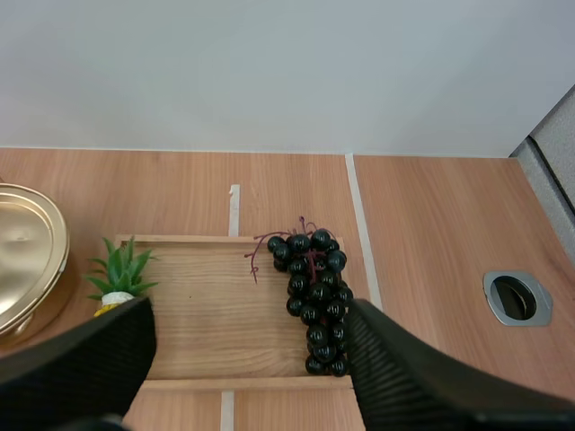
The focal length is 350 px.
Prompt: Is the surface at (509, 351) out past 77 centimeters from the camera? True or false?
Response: False.

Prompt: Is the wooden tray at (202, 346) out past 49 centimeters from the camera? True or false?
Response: False.

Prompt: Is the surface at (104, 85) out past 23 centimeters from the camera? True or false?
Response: True.

